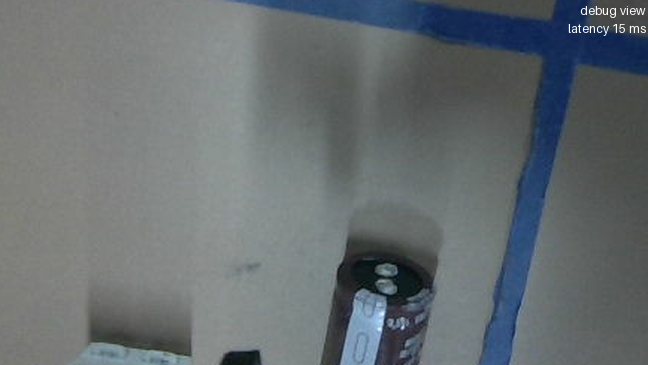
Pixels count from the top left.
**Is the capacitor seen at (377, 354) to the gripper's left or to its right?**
Left.

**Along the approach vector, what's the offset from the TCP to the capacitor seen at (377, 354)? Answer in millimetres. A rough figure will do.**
35 millimeters.

